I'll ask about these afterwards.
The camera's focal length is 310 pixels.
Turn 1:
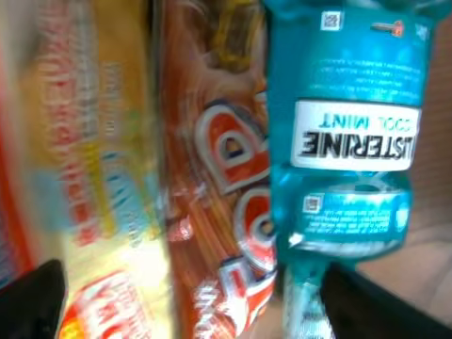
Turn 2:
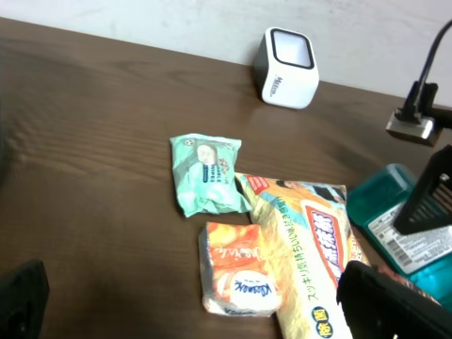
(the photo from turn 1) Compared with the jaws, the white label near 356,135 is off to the right.
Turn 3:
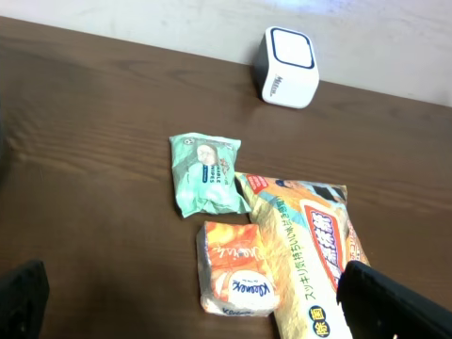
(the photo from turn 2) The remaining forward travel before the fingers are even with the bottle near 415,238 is 15.8 cm.
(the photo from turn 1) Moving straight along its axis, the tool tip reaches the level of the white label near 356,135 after 3.0 cm.
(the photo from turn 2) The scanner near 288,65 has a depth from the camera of 46.2 cm.
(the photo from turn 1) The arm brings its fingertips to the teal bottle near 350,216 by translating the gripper 5.9 cm right, 0.8 cm up and 2.1 cm forward.
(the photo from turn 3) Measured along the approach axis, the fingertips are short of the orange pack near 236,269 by 10.8 cm.
